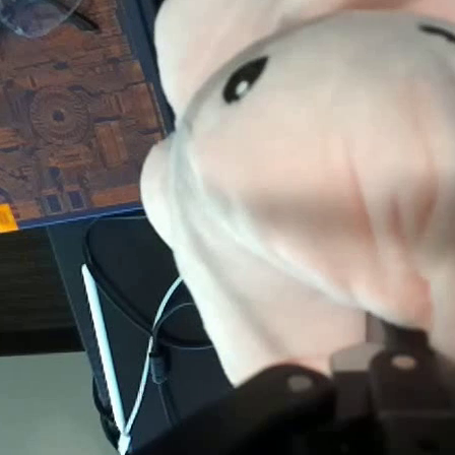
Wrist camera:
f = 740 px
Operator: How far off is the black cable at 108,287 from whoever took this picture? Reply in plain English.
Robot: About 57.2cm from the camera.
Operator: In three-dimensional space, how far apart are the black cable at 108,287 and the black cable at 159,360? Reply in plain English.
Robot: Estimated: 7.1cm.
